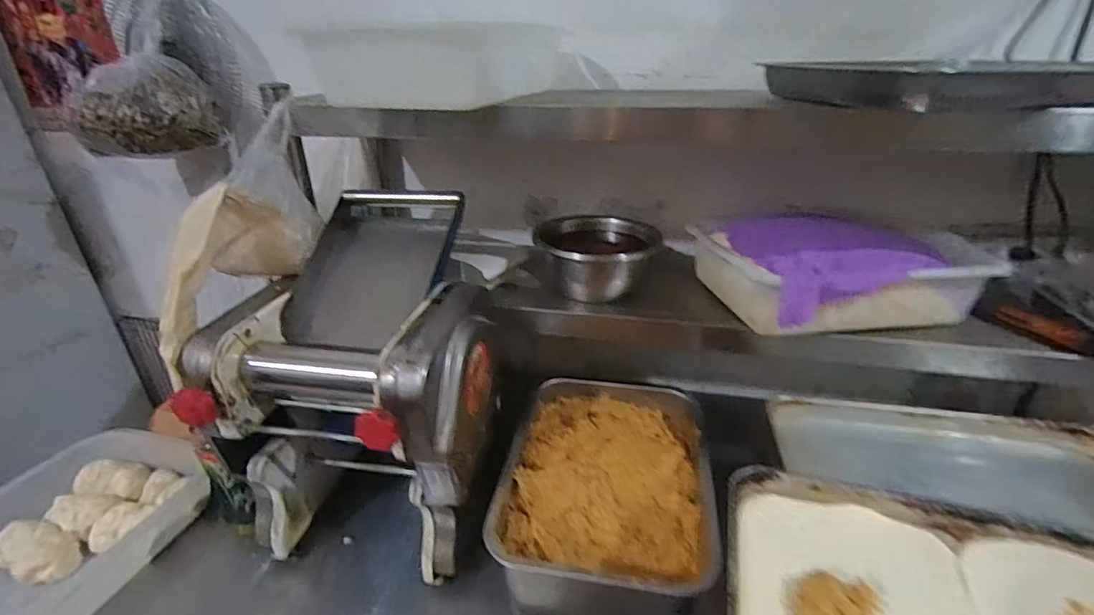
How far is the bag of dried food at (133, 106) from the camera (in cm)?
84.2
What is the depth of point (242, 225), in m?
0.573
